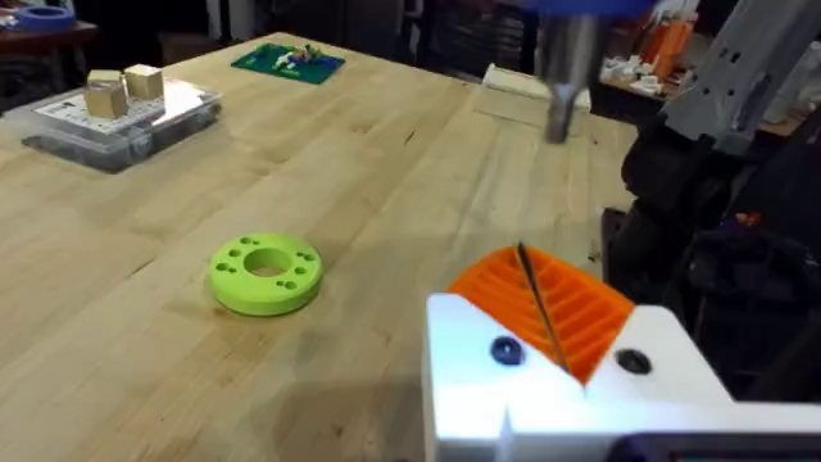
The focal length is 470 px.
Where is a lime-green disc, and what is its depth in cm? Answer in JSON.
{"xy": [266, 265], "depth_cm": 41.0}
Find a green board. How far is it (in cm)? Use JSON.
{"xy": [312, 72], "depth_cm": 84.6}
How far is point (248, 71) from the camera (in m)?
0.806
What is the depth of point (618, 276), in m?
0.479
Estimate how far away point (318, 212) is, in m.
0.497
